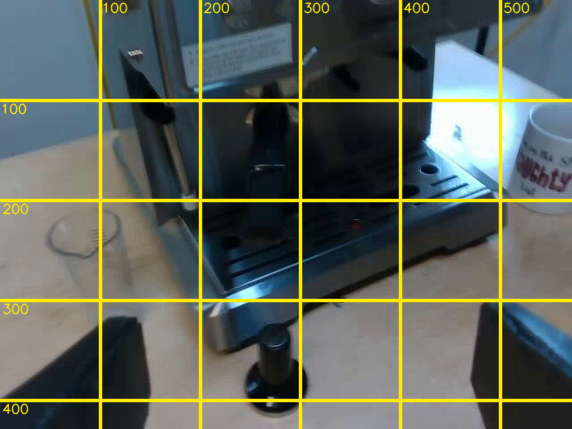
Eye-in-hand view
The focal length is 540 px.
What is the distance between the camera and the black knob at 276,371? 40.1 cm
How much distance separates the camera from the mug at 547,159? 54.7 cm
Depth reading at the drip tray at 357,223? 49.8 cm
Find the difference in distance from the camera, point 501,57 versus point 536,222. 123.3 cm
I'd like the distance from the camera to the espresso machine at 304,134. 52.5 cm
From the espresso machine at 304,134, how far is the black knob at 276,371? 23.4 cm
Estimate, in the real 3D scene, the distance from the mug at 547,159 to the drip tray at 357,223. 21.1 cm
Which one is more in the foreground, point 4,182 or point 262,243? point 262,243
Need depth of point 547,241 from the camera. 55.7 cm
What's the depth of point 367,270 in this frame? 48.7 cm
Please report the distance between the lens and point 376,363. 45.1 cm
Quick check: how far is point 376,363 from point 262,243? 14.1 cm
